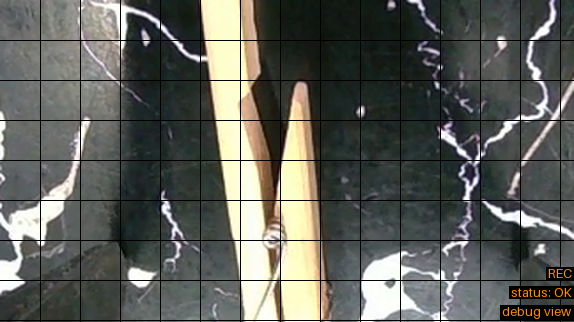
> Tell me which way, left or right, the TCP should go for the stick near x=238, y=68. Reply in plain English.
Left!
